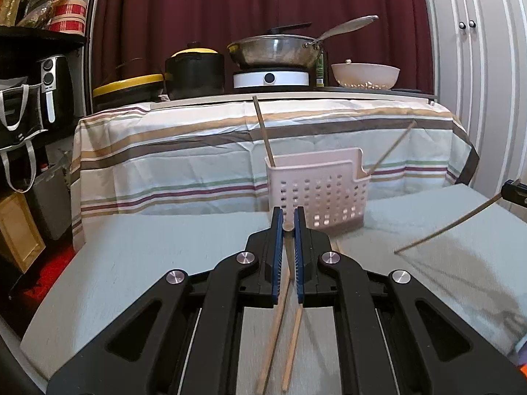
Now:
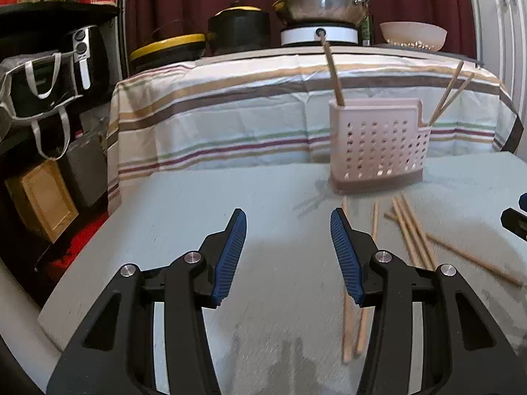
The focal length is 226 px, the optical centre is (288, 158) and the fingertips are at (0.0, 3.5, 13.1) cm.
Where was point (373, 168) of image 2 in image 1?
[309, 220]
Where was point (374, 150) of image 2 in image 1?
[309, 204]
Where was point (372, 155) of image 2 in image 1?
[307, 209]
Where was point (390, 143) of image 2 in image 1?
[325, 197]
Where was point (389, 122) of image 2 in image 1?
[322, 178]
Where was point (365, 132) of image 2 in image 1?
[298, 188]
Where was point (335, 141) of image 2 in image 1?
[270, 197]
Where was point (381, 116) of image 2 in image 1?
[314, 173]
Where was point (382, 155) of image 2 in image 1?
[317, 208]
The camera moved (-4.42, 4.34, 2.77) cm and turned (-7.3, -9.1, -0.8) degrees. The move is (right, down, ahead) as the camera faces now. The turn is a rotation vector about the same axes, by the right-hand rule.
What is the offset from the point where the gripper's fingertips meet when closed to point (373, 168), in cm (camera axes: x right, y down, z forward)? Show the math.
In image 1: (309, 220)
Lens distortion: too large to triangulate
Depth ≈ 35.5 cm
Right of the camera ≈ 14.0 cm
Down from the camera ≈ 1.7 cm
From the fingertips = (right, down, depth) - fingertips = (14.0, 1.7, 35.5) - (0.0, 3.5, 13.1) = (14.0, -1.8, 22.4) cm
Would the fingertips close on that exact spot? no
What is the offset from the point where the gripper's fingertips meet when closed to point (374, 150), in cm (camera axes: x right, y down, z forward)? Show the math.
In image 1: (309, 204)
Lens distortion: too large to triangulate
Depth ≈ 34.0 cm
Right of the camera ≈ 13.7 cm
Down from the camera ≈ -1.2 cm
From the fingertips = (right, down, depth) - fingertips = (13.7, -1.2, 34.0) - (0.0, 3.5, 13.1) = (13.7, -4.7, 20.9) cm
Would the fingertips close on that exact spot? no
